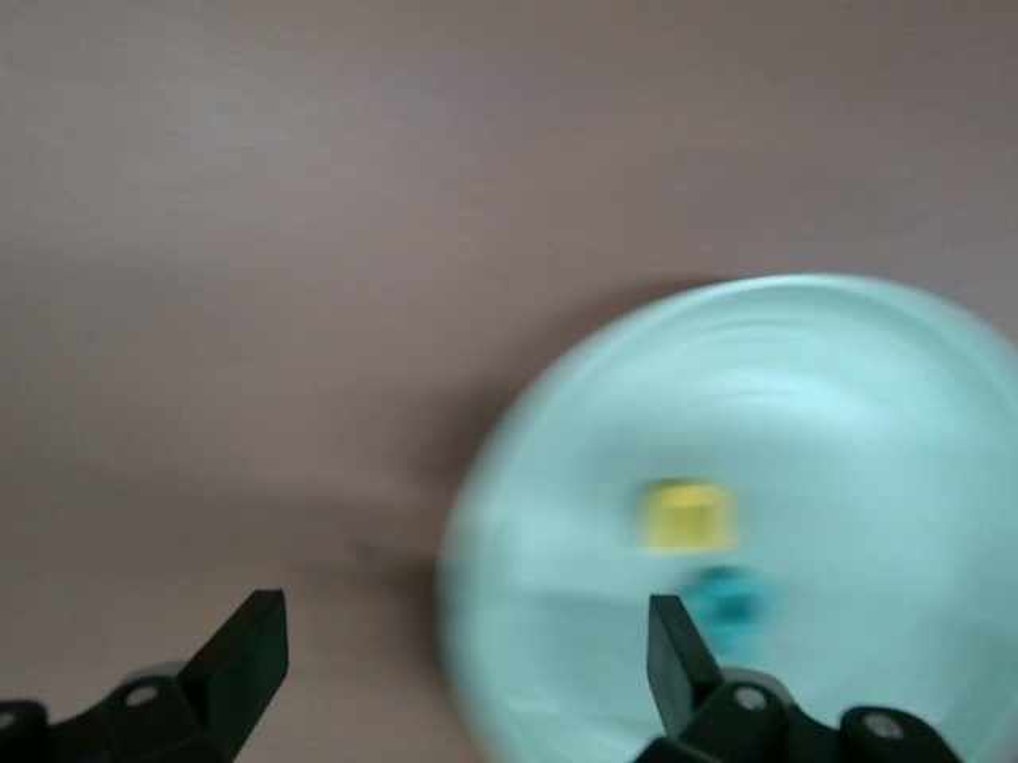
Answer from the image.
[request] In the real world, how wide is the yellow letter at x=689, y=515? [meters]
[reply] Somewhere near 0.032 metres.
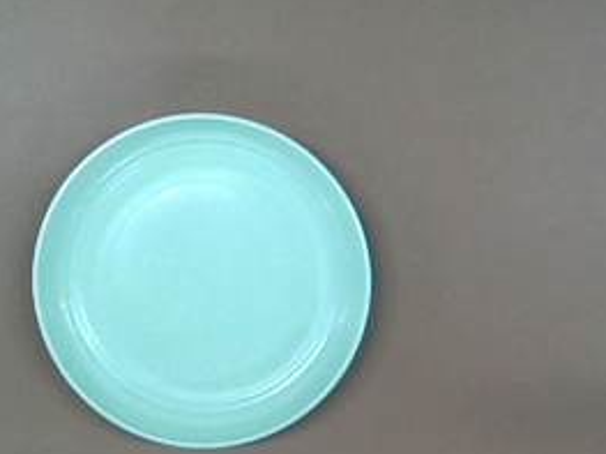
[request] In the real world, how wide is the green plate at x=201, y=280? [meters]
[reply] Somewhere near 0.201 metres.
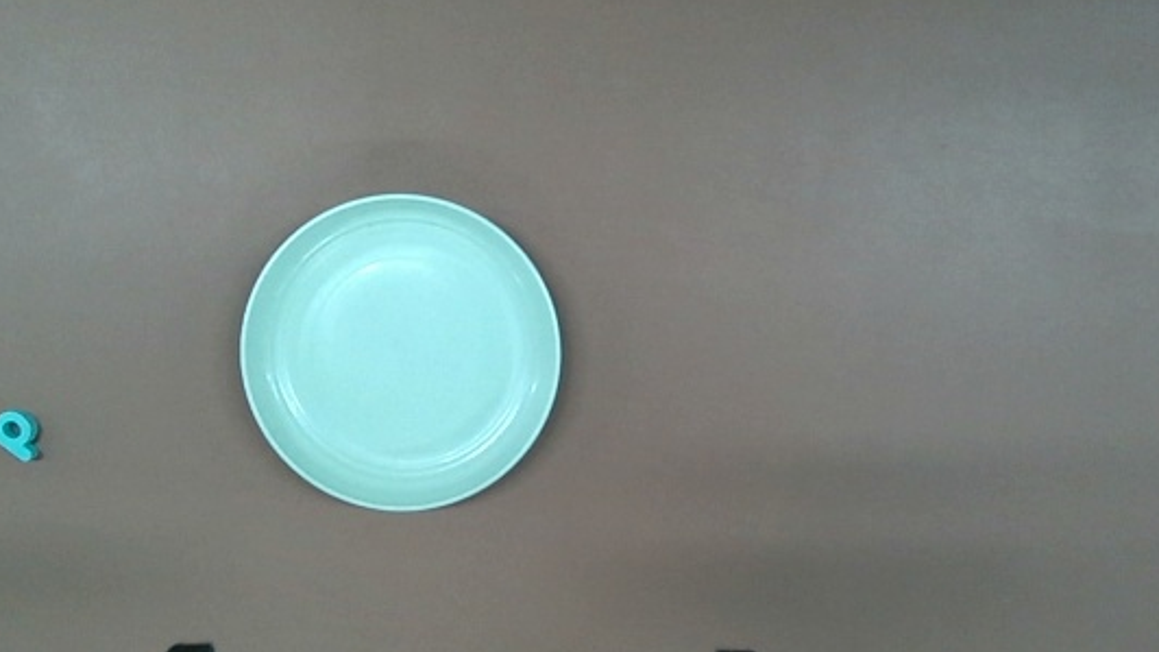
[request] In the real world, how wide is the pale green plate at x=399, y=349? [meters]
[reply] Somewhere near 0.202 metres.
